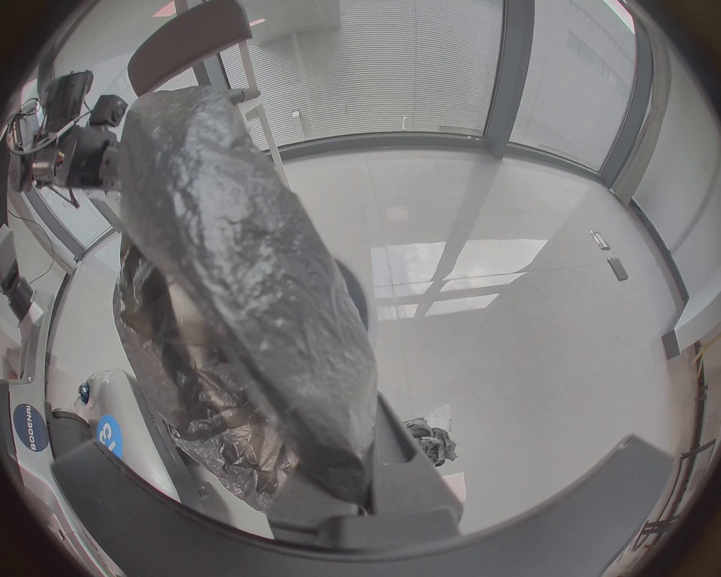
- Could you estimate how far the spot at pixel (x=488, y=427) is from the camera?
- In this image, the depth of the spot at pixel (x=488, y=427) is roughly 12 in.
- Could you estimate how far the spot at pixel (x=539, y=257) is from the camera?
- In this image, the depth of the spot at pixel (x=539, y=257) is roughly 20 in.
- Could you estimate how far the spot at pixel (x=392, y=247) is from the camera?
- In this image, the depth of the spot at pixel (x=392, y=247) is roughly 22 in.
- Could you estimate how far the spot at pixel (x=456, y=374) is from the camera?
- In this image, the depth of the spot at pixel (x=456, y=374) is roughly 14 in.
- Could you estimate how far the spot at pixel (x=408, y=111) is from the camera?
- In this image, the depth of the spot at pixel (x=408, y=111) is roughly 32 in.
- Could you estimate how far the spot at pixel (x=494, y=415) is from the camera?
- In this image, the depth of the spot at pixel (x=494, y=415) is roughly 12 in.
- Less than 36 in between the lens and the spot at pixel (x=471, y=361)? Yes or no?
- yes
